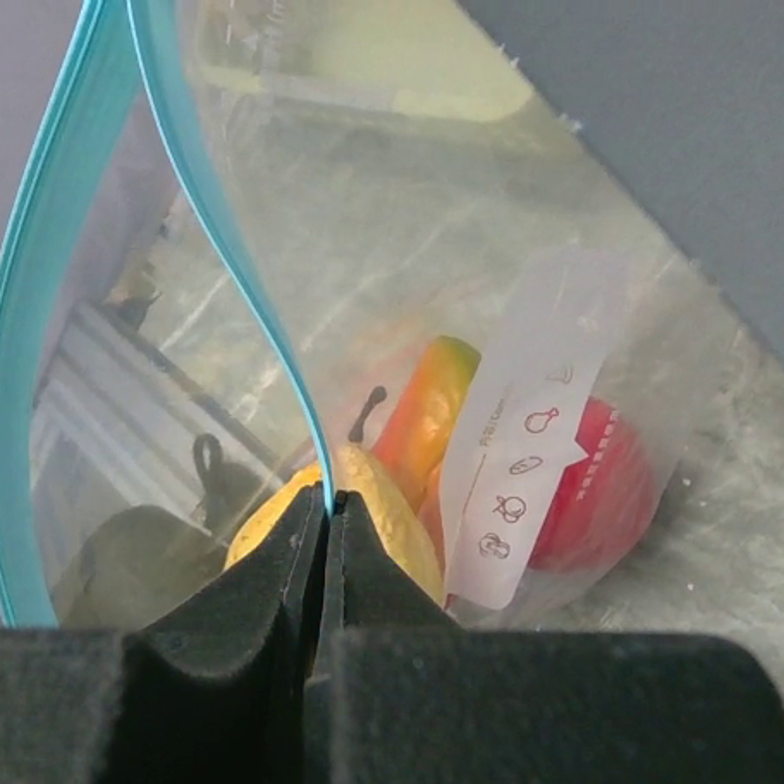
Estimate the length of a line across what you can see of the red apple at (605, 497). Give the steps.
Actual size ≈ 6.0 cm
Edges: (580, 567), (631, 426)
Size in pixels = √((631 - 580)² + (567 - 426)²) = 150 px
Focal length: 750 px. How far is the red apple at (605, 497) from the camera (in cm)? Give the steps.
Depth = focal length · actual size / size in pixels = 750 · 6.0 / 150 = 30.0 cm
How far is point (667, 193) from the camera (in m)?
0.064
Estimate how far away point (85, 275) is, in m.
0.559
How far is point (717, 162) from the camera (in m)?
0.061
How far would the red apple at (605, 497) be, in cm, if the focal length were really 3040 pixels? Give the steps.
Depth = focal length · actual size / size in pixels = 3040 · 6.0 / 150 = 121.6 cm
